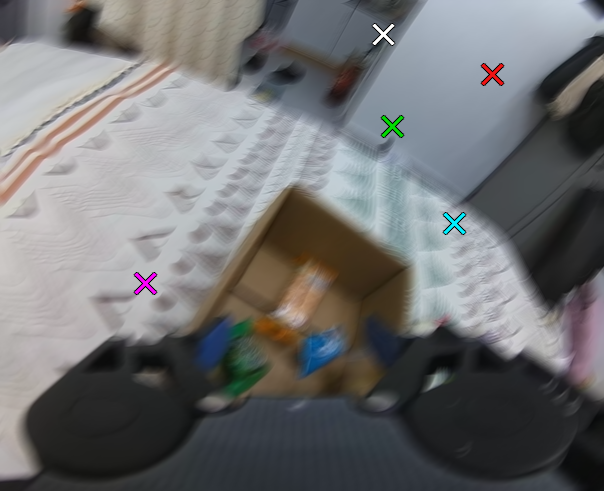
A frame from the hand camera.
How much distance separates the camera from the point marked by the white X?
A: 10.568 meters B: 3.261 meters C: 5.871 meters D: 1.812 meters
D
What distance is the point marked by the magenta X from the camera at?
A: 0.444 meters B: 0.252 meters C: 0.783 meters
B
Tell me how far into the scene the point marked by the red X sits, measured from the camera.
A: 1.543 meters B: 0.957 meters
B
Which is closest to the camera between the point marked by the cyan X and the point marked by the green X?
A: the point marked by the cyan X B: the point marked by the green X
A
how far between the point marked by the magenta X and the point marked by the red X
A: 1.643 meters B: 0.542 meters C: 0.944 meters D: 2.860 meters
A
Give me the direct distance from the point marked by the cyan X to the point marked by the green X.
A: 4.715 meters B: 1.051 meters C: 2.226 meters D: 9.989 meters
B
